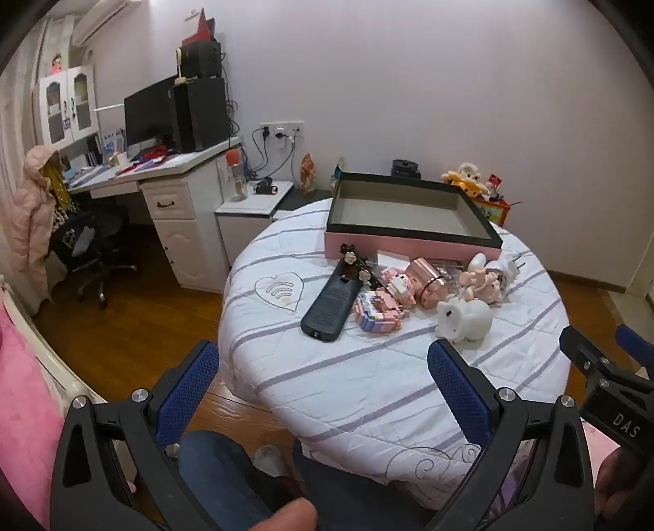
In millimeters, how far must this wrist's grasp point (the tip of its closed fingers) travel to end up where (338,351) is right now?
131

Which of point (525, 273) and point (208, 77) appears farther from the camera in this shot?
point (208, 77)

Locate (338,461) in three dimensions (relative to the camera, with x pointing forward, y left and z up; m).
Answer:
(0.183, -0.017, -0.179)

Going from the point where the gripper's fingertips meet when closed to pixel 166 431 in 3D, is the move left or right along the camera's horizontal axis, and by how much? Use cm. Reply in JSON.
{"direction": "left", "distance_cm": 5.0}

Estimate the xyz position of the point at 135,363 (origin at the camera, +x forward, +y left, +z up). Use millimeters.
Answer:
(922, 904, -465)

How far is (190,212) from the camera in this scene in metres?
0.971

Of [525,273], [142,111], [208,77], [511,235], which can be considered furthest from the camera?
[142,111]

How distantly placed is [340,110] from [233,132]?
0.617 m

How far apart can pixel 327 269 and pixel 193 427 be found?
889mm

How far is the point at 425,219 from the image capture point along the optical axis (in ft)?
1.534

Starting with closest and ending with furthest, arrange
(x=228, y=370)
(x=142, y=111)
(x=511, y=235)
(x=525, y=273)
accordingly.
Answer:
(x=228, y=370)
(x=525, y=273)
(x=511, y=235)
(x=142, y=111)

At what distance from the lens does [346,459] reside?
0.578 ft

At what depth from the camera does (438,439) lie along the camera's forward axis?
0.167 meters

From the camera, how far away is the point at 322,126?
114.8 centimetres

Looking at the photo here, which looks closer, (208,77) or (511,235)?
(511,235)

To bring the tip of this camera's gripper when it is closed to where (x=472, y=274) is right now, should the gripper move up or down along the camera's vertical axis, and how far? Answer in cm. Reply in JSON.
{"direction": "up", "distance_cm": 2.8}

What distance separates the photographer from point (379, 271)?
33.3 cm

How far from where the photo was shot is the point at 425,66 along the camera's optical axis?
834 millimetres

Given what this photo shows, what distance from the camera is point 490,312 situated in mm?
242

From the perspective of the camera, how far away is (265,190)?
1213 mm

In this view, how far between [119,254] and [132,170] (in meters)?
0.637

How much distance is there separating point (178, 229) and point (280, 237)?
87.9 cm

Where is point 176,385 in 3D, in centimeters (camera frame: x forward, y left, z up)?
(7.1, 5.1, -4.1)

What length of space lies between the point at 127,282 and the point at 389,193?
171.9cm

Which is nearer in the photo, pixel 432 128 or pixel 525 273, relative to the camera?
pixel 525 273

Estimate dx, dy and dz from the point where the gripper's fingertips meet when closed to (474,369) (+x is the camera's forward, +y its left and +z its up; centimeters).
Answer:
(-5.4, -5.8, -0.4)

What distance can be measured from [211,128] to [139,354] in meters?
1.175
